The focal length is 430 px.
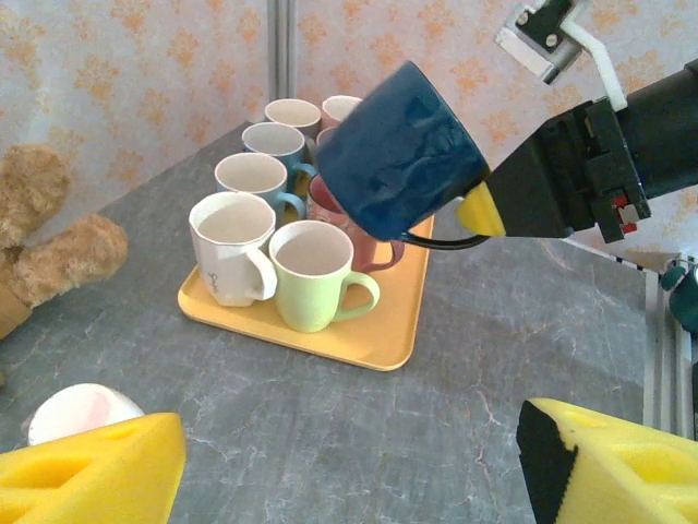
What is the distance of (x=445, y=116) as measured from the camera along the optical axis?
0.233 metres

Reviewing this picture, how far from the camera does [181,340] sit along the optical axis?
45.6 cm

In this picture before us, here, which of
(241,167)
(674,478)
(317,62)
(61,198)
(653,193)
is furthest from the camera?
(317,62)

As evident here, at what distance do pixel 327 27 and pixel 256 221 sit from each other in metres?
0.446

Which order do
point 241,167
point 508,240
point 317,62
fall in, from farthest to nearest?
1. point 317,62
2. point 508,240
3. point 241,167

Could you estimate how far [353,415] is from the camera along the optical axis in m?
0.415

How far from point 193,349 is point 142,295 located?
102 millimetres

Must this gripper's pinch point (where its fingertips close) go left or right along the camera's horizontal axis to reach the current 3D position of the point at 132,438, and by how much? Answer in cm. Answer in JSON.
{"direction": "left", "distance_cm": 3.9}

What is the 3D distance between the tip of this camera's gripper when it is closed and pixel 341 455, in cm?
32.5

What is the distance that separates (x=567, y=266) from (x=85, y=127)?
2.180 feet

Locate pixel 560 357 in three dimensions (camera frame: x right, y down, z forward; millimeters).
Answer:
(248, 108, 488)

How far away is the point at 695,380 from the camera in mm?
484

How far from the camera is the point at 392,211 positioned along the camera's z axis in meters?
0.263

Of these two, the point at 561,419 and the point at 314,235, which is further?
the point at 314,235

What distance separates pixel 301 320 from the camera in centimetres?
45.0

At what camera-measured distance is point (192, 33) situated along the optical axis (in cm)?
61.5

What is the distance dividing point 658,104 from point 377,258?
1.260 ft

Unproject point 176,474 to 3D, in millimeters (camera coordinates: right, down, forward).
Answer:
(-36, 45, 91)

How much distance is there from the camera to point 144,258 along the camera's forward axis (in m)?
0.533

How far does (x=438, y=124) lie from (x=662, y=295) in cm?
53.2

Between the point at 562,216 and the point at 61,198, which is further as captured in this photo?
the point at 61,198

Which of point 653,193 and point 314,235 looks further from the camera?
point 314,235

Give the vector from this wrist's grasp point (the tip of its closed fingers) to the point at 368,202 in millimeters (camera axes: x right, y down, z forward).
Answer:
(14, -72, 168)

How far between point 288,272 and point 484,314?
262mm

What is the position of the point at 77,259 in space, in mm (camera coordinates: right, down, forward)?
(-258, -4, 413)

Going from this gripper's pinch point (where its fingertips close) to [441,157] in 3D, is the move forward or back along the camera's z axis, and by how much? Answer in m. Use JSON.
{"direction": "forward", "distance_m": 0.150}

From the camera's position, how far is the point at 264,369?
17.35 inches
